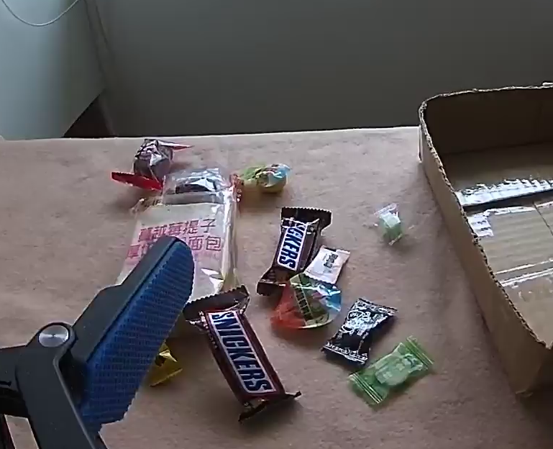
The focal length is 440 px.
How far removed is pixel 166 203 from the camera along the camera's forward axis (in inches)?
13.50

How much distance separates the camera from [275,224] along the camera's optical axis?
1.207 ft

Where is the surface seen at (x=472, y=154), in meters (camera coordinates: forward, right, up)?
(0.385, 0.184, 0.062)

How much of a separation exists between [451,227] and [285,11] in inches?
24.64

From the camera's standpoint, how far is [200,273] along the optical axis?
0.286 metres

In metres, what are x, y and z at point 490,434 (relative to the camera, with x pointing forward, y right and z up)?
(0.208, 0.108, -0.125)

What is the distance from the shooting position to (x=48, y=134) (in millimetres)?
765

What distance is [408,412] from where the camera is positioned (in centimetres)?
23.1

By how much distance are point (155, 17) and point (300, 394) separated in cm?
79.9

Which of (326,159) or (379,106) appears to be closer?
(326,159)

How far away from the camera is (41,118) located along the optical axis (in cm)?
73.8

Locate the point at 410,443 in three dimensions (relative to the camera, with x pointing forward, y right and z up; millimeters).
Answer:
(218, 65, -125)

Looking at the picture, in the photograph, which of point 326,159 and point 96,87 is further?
point 96,87

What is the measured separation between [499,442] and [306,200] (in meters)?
0.249

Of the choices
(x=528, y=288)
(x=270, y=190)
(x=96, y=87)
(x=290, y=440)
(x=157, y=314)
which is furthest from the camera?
(x=96, y=87)

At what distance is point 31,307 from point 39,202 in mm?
145

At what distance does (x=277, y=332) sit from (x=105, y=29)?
817 millimetres

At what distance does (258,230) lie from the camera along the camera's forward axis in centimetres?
36.5

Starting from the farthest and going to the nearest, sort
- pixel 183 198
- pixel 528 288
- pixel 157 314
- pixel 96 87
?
pixel 96 87
pixel 183 198
pixel 528 288
pixel 157 314

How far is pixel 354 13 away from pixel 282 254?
0.615 m

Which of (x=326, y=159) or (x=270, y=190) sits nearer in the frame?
(x=270, y=190)

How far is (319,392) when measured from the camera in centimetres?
25.3

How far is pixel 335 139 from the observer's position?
0.444m
